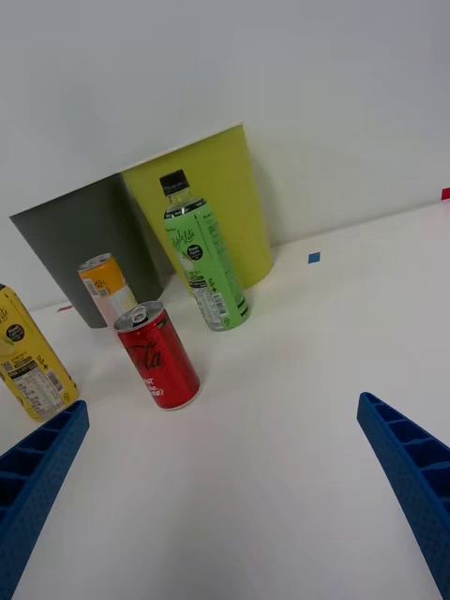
Input: What distance is there between the red can located at x=157, y=355 and the yellow bottle located at x=26, y=361 in inches? Round it. Return JSON.
Output: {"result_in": 7}
Input: Depth-wise, which is further back, the orange can located at x=104, y=290 or the yellow bottle located at x=26, y=361? Return JSON.
Output: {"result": "orange can"}
Input: Determine the distance from the green bottle located at x=202, y=258 to the orange can located at x=104, y=290. Answer in inches. Round it. Return JSON.
Output: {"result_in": 6}
Input: Say how far pixel x=353, y=506 is from pixel x=58, y=338. Answer in inches. Round it. Return JSON.
Output: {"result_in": 23}
Input: camera to the green bottle located at x=202, y=258 distance pls
Answer in inches. Round it. Return JSON.
Output: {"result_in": 17}
Input: whats closer to the camera pixel x=49, y=186 or the red can located at x=157, y=355
Return JSON.
Output: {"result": "red can located at x=157, y=355"}
Input: How far into the scene is pixel x=276, y=444, counting from the camera in inches? Round it. Return JSON.
Output: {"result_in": 12}
Input: Work out how far pixel x=58, y=338 is from the camera's viewpoint. Answer in inches. Round it. Return JSON.
Output: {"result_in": 27}
